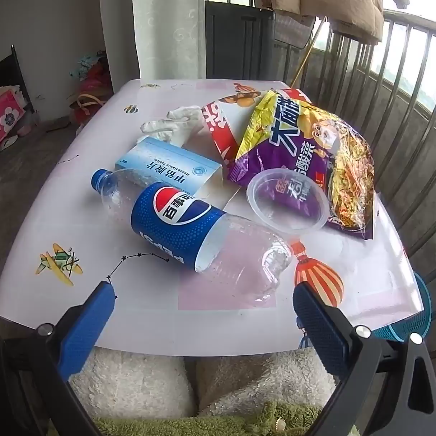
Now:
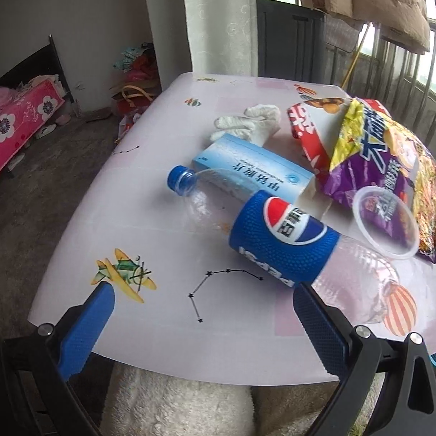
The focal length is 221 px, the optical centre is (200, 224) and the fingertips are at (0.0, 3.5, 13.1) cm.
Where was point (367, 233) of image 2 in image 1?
[260, 211]
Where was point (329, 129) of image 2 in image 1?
[241, 121]
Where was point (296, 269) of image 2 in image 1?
[180, 246]
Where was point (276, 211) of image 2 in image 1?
[164, 198]
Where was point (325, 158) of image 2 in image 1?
[235, 148]
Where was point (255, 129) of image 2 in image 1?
[178, 130]
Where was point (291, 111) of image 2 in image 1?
[204, 110]
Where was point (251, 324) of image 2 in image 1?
[157, 300]
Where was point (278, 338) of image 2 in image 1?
[181, 312]
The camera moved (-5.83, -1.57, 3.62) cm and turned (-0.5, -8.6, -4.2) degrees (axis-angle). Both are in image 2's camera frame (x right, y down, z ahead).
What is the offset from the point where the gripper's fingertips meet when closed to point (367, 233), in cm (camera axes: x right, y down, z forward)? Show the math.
In image 1: (260, 211)
Lens distortion: too large to triangulate
Depth: about 15.2 cm
Right of the camera: about 14.4 cm
Down from the camera: about 0.8 cm
Offset = (right, down, depth) - fingertips = (14.4, 0.8, 15.2) - (0.0, 3.5, 13.1) = (14.4, -2.7, 2.1) cm
Between the fingers? no
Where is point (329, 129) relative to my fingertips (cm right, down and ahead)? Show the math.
In image 1: (241, 121)
Lens distortion: too large to triangulate
Depth: about 23.5 cm
Right of the camera: about 17.0 cm
Down from the camera: about -12.5 cm
Offset = (right, down, depth) - fingertips = (17.0, -12.5, 23.5) - (0.0, 3.5, 13.1) = (17.0, -16.0, 10.4) cm
Between the fingers? no
